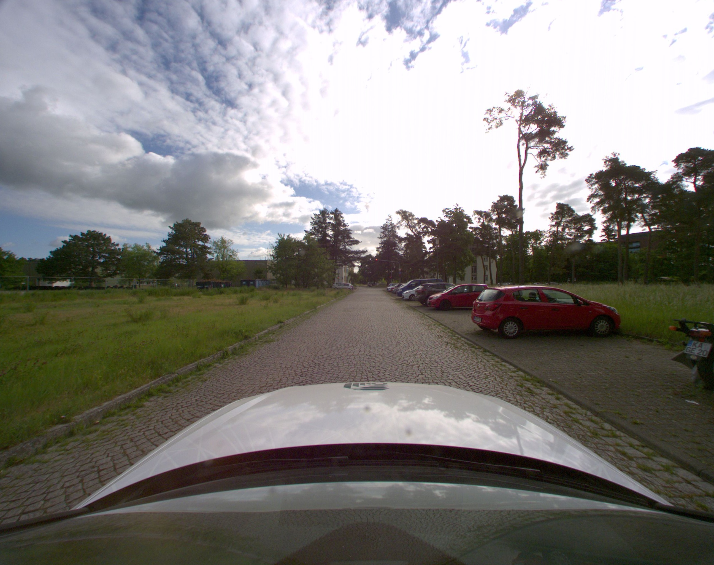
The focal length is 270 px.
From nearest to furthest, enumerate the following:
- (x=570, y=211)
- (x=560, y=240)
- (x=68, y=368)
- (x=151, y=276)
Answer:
(x=68, y=368) → (x=570, y=211) → (x=560, y=240) → (x=151, y=276)

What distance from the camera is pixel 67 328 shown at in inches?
362

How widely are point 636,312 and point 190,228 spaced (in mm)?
84146

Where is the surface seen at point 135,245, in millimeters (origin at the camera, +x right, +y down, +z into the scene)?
(-63552, -9919, 74884)

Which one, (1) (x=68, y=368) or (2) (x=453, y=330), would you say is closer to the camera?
(1) (x=68, y=368)

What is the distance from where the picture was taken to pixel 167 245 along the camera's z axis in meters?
67.9

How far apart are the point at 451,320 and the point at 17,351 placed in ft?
41.2

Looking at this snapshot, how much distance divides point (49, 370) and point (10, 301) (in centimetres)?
2522

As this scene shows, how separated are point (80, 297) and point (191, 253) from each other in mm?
57986

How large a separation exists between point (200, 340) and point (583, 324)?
10.2m

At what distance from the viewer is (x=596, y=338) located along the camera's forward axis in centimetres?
727

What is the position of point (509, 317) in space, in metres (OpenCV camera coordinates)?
(4.25, 1.04, 7.72)

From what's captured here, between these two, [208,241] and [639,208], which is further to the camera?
[208,241]

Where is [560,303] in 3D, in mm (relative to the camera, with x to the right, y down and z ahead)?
(5796, 636, 7780)

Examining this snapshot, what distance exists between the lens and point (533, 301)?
25.5 ft

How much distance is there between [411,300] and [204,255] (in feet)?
219

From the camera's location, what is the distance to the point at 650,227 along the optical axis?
42.0 m

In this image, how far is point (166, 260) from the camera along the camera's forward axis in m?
69.2

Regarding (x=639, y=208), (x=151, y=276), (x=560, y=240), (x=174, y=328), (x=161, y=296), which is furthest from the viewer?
(x=151, y=276)

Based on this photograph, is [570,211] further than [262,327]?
Yes

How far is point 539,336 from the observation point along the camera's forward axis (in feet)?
25.3

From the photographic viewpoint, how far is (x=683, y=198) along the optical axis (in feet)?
127

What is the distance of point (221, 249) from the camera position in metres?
76.4
